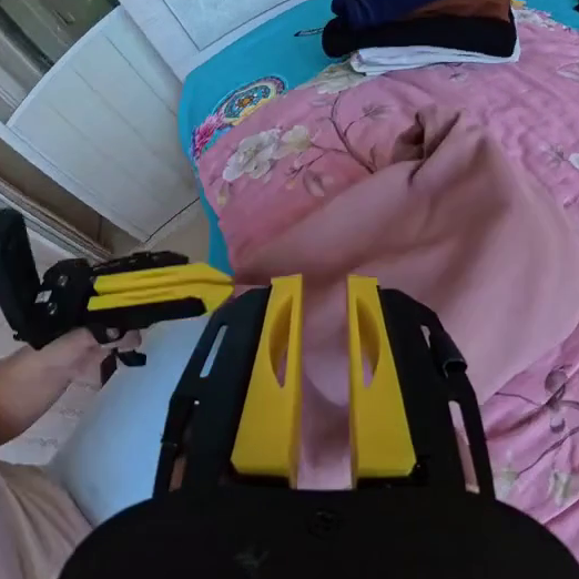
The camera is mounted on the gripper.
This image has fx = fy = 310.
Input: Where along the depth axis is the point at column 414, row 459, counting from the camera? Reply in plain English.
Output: Seen from the camera, the point at column 414, row 459 lies at a depth of 0.058 m.
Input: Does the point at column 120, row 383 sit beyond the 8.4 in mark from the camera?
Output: yes
